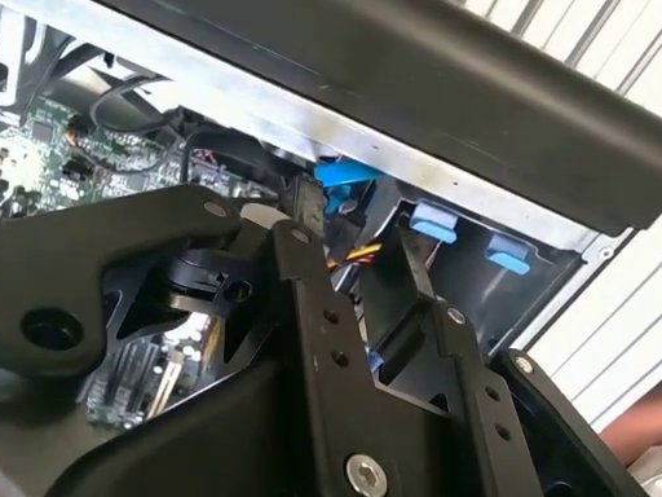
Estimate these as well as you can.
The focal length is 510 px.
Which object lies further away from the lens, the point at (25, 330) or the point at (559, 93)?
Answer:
The point at (559, 93)
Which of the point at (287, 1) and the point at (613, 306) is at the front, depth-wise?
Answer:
The point at (287, 1)
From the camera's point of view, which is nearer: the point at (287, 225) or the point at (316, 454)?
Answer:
The point at (316, 454)
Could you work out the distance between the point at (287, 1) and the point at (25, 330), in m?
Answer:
0.102 m
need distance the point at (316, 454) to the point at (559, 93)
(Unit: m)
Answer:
0.128 m
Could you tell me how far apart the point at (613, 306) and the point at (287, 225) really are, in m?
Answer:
0.372 m
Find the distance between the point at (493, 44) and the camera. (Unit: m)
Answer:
0.142 m
